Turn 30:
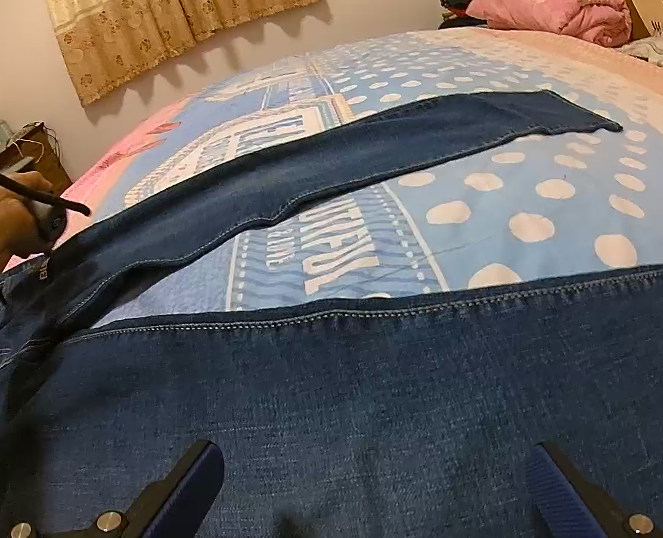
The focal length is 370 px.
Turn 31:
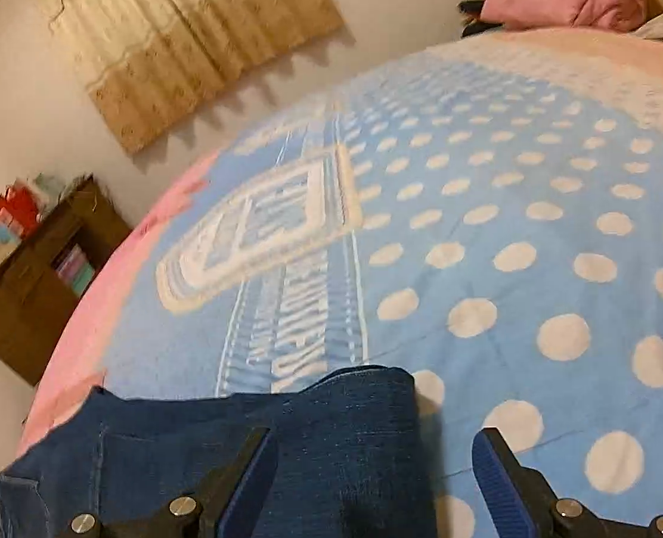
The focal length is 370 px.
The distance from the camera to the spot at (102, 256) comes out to one hundred ninety-six centimetres.
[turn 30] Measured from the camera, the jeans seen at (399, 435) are thirteen centimetres away.
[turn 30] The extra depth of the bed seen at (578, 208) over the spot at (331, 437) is seven centimetres.
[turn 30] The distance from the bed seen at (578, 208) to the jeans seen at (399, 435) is nineteen centimetres.
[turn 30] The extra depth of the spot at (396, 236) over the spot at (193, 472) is fourteen centimetres.
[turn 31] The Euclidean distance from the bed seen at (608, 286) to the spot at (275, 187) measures forty-six centimetres.
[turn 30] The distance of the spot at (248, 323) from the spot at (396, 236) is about ten centimetres.
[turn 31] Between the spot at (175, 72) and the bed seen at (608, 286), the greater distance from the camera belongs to the spot at (175, 72).
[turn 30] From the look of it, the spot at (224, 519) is twelve centimetres from the camera.
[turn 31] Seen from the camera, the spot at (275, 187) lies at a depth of fifty-three centimetres.
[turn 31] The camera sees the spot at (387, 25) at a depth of one hundred sixty-seven centimetres.
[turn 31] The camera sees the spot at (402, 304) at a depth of twenty-three centimetres.
